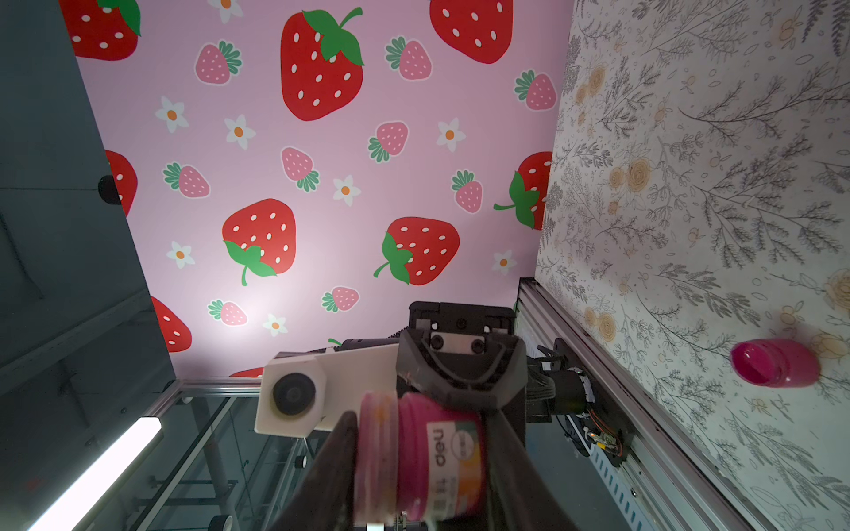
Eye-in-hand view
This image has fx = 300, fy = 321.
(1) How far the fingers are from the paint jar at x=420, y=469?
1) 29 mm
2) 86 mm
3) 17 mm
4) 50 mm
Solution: 3)
